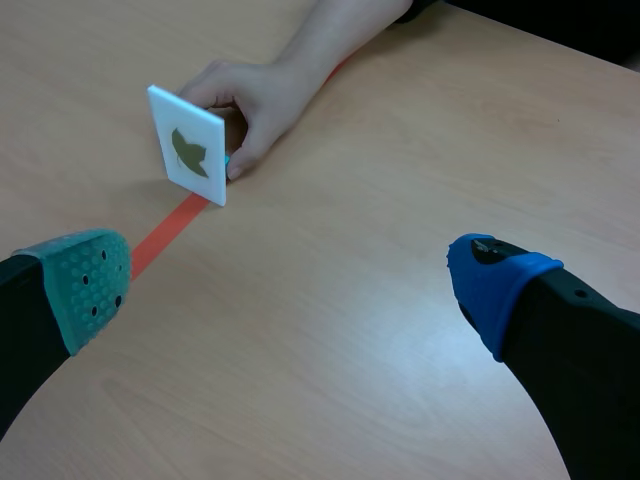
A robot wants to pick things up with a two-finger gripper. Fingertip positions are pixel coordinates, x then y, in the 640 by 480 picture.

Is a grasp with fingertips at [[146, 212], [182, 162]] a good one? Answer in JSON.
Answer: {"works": false, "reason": "misses"}

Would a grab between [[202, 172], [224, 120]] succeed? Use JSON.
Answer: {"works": true}

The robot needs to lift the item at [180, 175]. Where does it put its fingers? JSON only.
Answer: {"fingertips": [[147, 115], [235, 159]]}

